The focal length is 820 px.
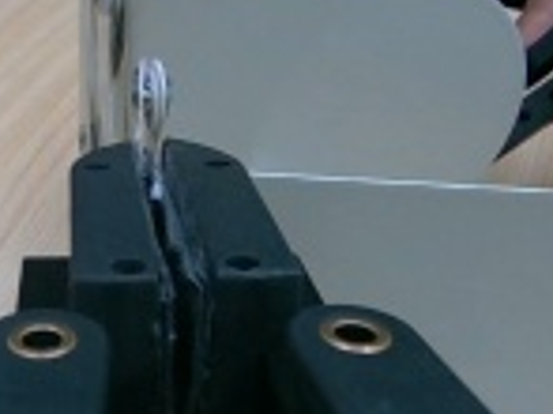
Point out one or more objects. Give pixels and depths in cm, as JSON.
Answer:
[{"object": "folding rack", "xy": [347, 80], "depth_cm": 18.7}]

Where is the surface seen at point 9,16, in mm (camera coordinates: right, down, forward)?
(-155, -111, 459)

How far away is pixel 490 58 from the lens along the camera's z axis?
0.189 meters

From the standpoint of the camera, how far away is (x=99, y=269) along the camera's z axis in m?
0.082

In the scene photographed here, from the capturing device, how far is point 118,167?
0.364ft

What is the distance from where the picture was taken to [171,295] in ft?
0.285

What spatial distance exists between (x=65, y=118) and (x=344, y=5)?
9.59 inches

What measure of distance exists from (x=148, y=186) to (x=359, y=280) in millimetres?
43

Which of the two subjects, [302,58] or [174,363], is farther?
[302,58]

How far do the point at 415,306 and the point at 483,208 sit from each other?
2.1cm

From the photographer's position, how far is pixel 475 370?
0.487 feet

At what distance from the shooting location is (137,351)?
0.082 meters

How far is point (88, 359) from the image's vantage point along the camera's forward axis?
0.071 metres

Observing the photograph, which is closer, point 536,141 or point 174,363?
point 174,363

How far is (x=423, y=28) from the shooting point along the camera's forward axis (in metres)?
0.183

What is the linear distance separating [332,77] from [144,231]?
10.3 centimetres

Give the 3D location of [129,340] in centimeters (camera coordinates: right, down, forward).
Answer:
(-1.5, 1.4, 8.2)

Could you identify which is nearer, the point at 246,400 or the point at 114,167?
the point at 246,400
